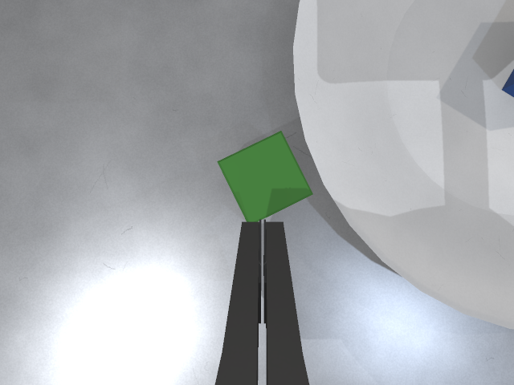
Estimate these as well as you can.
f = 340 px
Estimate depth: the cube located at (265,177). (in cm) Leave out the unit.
13.3
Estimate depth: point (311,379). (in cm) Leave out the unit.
15.7
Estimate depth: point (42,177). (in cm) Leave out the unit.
15.8
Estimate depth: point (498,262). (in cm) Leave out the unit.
14.9
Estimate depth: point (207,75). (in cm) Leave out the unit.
16.3
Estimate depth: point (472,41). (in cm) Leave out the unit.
16.4
